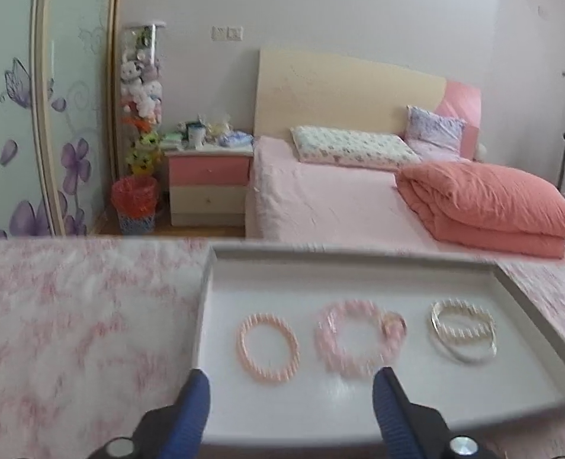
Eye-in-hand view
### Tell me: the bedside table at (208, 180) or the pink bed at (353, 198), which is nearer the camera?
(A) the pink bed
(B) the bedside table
A

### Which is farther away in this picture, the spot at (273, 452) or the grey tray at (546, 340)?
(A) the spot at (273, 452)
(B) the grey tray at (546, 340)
B

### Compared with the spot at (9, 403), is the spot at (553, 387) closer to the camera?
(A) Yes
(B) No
B

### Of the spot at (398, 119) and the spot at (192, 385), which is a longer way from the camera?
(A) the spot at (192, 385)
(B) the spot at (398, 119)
B

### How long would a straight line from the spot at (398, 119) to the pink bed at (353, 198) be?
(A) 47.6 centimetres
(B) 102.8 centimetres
B

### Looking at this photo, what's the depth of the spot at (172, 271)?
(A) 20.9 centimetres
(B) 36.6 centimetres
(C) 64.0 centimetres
B

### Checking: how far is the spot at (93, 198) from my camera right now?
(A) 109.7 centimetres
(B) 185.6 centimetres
B

